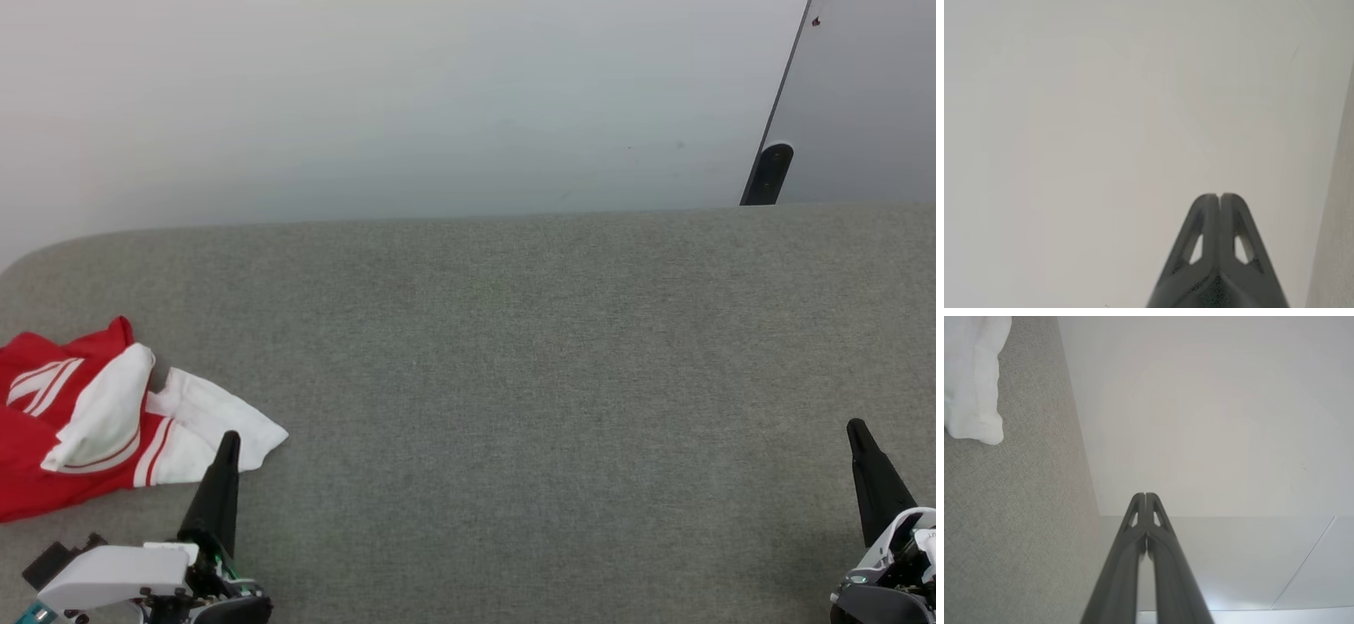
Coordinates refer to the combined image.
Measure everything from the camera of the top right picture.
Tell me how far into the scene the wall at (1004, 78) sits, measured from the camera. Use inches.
23.5 in
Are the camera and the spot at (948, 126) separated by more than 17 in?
yes
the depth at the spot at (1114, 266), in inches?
27.0 in
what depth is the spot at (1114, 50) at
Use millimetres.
566 mm
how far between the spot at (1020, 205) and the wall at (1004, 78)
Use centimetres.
18.3 cm
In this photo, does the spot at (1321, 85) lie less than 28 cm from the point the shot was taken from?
no
